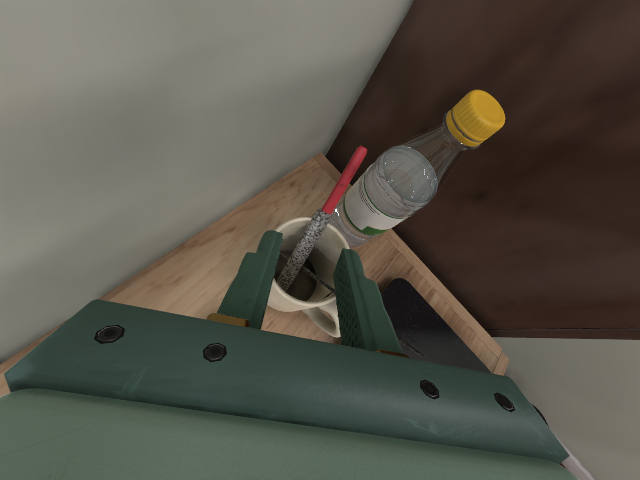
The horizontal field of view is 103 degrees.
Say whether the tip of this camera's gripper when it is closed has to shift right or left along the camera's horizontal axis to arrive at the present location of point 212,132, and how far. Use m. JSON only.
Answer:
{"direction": "left", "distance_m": 0.066}

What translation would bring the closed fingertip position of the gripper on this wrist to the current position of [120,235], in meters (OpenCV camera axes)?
(-0.142, -0.012, 0.037)

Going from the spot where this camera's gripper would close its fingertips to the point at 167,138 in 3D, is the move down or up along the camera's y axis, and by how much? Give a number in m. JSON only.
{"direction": "up", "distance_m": 0.068}

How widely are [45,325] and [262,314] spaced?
24.8 centimetres

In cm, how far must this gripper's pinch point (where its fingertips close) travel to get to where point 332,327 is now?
12.8

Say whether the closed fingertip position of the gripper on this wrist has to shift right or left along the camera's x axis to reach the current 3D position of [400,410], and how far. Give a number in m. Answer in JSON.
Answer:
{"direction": "right", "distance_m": 0.024}

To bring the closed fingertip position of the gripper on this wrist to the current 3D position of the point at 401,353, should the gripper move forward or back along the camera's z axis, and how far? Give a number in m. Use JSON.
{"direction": "back", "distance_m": 0.067}

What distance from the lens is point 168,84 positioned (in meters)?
0.12

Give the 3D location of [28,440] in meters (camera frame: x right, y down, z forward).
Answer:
(-0.039, 0.027, 0.034)

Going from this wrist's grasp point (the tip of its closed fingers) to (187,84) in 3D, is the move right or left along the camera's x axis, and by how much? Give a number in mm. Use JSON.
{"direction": "left", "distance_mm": 61}

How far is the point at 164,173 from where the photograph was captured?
0.17m

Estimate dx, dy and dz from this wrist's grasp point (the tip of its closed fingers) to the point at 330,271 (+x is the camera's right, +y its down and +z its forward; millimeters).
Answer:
(18, 25, 118)

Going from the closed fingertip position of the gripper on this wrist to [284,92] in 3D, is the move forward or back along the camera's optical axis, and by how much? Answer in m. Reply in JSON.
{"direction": "forward", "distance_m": 0.045}

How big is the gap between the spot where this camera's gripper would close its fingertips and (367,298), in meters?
0.05

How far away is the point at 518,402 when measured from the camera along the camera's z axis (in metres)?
0.07

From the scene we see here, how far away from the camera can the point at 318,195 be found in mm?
358

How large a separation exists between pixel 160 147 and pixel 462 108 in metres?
0.19

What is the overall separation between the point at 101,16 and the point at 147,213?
13.3cm

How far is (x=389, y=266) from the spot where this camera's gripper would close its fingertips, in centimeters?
23.4

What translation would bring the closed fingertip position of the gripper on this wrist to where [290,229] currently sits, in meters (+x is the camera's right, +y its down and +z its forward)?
(-0.021, -0.019, 0.090)
